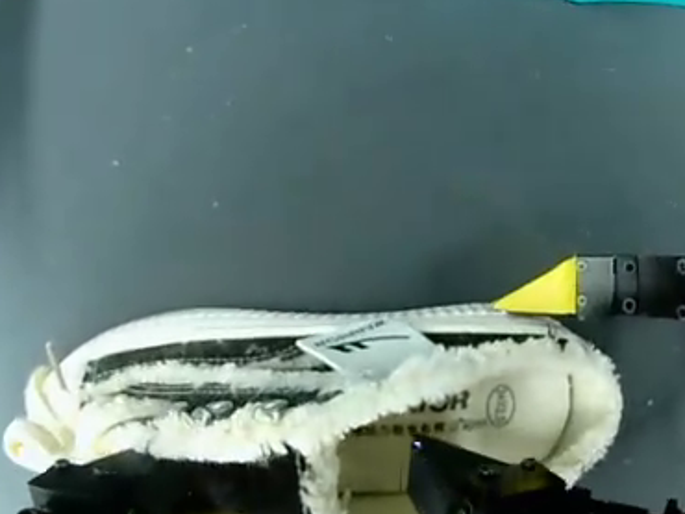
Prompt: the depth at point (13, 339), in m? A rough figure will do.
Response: Depth: 0.18 m.

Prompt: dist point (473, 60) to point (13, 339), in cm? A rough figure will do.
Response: I get 31 cm.

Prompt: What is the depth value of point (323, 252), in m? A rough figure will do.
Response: I'd estimate 0.17 m.

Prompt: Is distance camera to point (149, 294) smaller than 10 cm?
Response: Nope.

